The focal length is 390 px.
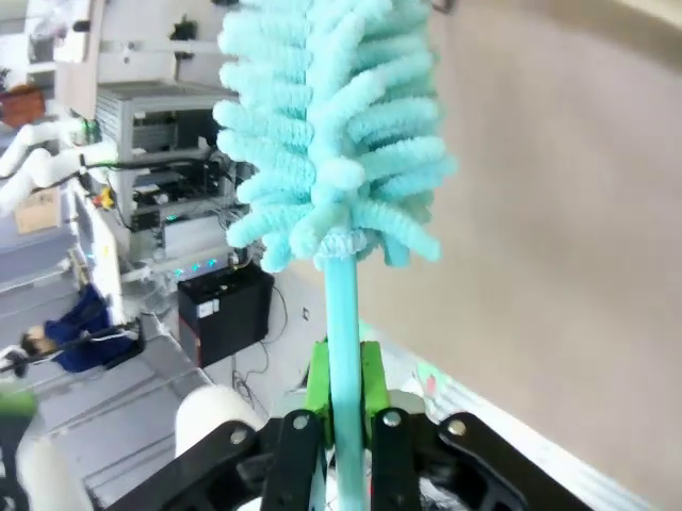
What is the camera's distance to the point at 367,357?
128 millimetres

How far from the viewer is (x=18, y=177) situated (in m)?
1.15

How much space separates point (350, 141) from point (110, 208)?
1.89 m

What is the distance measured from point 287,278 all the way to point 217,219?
534 millimetres

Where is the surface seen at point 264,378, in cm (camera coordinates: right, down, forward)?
(-56.9, 81.4, 257.5)

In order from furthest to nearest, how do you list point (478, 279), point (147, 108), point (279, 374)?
point (279, 374) > point (147, 108) > point (478, 279)

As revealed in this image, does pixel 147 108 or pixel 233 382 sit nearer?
pixel 147 108

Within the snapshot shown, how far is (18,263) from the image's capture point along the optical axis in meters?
3.87

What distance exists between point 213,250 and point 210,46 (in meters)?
1.13

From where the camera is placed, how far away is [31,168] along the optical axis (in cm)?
117.0

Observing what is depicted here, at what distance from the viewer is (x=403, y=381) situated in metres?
0.66

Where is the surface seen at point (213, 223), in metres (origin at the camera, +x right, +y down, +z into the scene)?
(-0.762, -0.223, 2.125)

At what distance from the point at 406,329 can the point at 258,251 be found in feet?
5.94

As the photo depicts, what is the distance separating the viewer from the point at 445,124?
38.3 centimetres

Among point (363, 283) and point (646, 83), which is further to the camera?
point (363, 283)

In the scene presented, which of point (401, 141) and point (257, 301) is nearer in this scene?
point (401, 141)

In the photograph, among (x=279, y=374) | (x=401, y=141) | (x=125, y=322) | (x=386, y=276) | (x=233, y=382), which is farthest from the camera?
(x=233, y=382)

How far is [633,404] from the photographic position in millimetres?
319

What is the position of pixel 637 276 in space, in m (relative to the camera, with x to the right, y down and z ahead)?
(0.276, 0.014, 0.293)

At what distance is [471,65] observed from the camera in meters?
0.34

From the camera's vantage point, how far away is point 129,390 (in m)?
3.16

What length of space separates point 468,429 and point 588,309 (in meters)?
0.32
